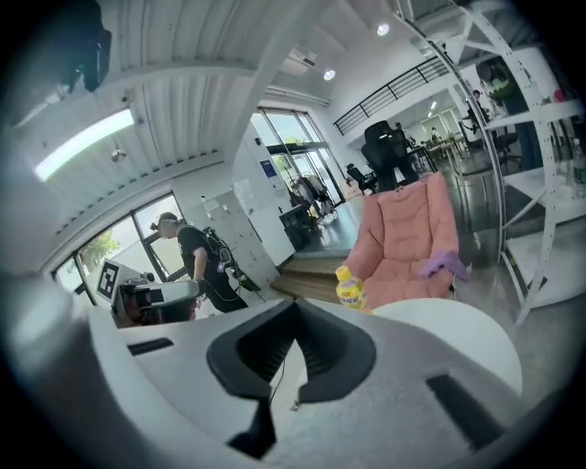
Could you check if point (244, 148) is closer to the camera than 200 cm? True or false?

False

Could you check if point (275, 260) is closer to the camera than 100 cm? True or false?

False

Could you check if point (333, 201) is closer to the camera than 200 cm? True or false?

False

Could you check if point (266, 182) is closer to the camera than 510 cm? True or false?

True

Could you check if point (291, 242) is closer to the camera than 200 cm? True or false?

False

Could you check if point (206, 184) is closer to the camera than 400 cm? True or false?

True

